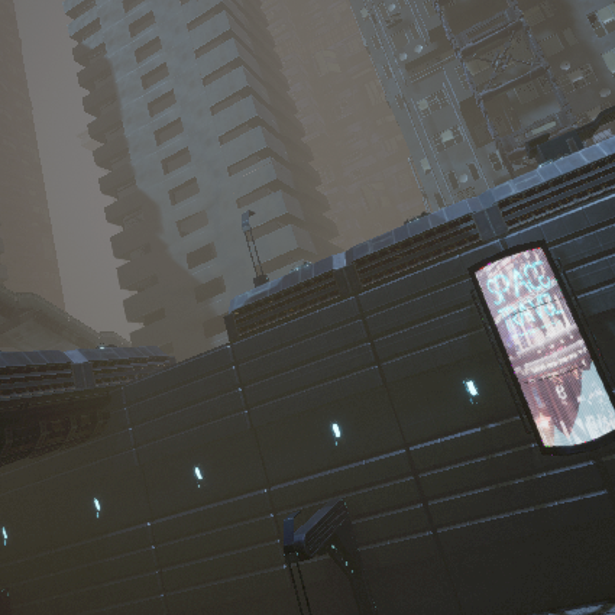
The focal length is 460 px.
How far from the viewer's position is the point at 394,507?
1754 cm

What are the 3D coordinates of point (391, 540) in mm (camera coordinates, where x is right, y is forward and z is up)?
(3149, 17395, -8309)

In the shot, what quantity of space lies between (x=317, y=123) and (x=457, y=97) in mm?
42268

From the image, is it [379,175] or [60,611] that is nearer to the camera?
[60,611]

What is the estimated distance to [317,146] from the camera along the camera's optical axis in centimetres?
7107

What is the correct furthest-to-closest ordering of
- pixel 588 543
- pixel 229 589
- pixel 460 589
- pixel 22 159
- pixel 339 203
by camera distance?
1. pixel 22 159
2. pixel 339 203
3. pixel 229 589
4. pixel 460 589
5. pixel 588 543

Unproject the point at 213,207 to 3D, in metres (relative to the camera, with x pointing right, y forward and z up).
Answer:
(-7.63, 38.97, 8.50)

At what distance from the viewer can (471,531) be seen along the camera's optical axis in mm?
16174

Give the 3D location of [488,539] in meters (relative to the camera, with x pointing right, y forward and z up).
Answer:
(6.20, 15.93, -7.74)

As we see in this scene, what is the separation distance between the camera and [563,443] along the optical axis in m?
15.0

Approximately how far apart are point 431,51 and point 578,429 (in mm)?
28314

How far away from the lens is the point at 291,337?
19384 mm

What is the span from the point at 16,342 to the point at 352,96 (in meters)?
55.4

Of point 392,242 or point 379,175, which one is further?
point 379,175

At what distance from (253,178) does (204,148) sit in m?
5.87

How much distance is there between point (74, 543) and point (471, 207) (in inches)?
922

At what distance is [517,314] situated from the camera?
15.9m

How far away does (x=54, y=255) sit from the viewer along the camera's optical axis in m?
82.4

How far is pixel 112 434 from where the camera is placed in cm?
2305

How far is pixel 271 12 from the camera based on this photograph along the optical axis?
74913 mm

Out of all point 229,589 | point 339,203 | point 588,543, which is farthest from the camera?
point 339,203

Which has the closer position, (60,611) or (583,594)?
(583,594)

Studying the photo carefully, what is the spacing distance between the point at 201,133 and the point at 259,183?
7682mm
